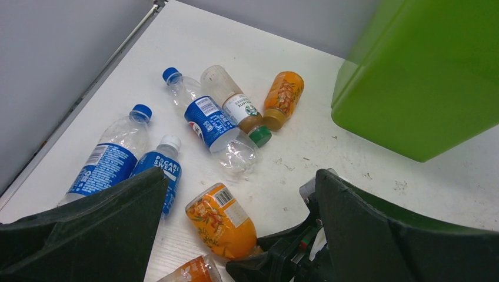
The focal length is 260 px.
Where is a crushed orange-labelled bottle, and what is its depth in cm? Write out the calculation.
Pixel: (222, 222)
Edges: (203, 242), (245, 212)
Size in the image = sqrt((245 - 203)**2 + (242 - 212)**2) = 52 px
Actual size ~ 6.3 cm
Distance from the camera = focal length * actual size / size in the image = 260 * 6.3 / 52 = 31.5 cm
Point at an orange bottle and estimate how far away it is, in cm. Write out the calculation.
Pixel: (286, 88)
Edges: (268, 94), (294, 106)
Size in the image = sqrt((294 - 268)**2 + (106 - 94)**2) = 29 px
Actual size ~ 5.5 cm
Distance from the camera = focal length * actual size / size in the image = 260 * 5.5 / 29 = 49.3 cm
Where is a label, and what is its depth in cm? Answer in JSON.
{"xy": [108, 167], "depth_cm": 31.9}
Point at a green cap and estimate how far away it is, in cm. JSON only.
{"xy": [260, 135], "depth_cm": 42.1}
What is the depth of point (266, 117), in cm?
45.6
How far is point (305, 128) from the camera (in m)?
0.506
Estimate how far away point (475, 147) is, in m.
0.600
